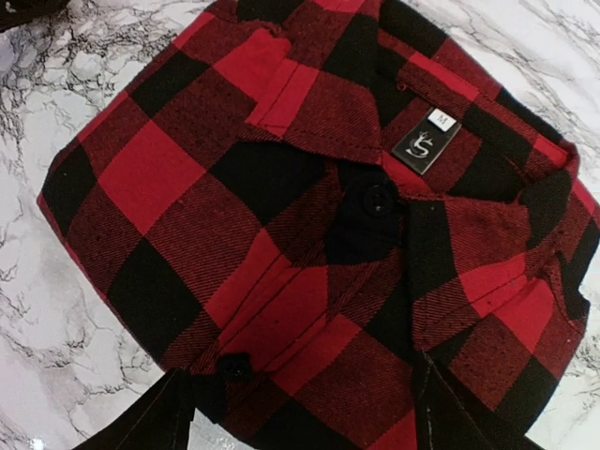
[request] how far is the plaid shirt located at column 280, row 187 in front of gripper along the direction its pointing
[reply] Looking down the gripper's axis, the fingertips are behind the plaid shirt located at column 280, row 187 by 5.6 cm.
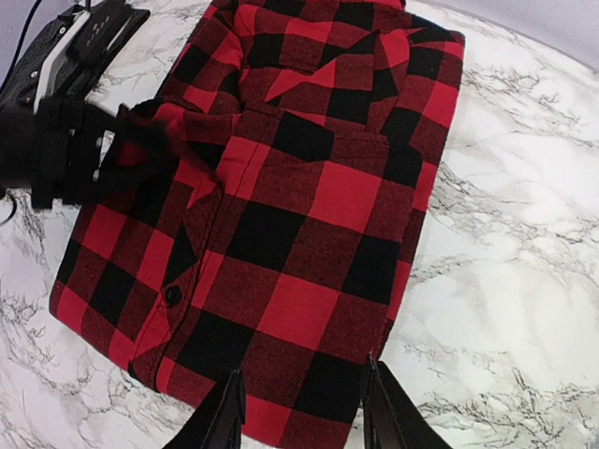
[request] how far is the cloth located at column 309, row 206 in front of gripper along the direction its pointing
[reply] Looking down the gripper's axis, the fingertips are behind the cloth located at column 309, row 206 by 13.2 cm.
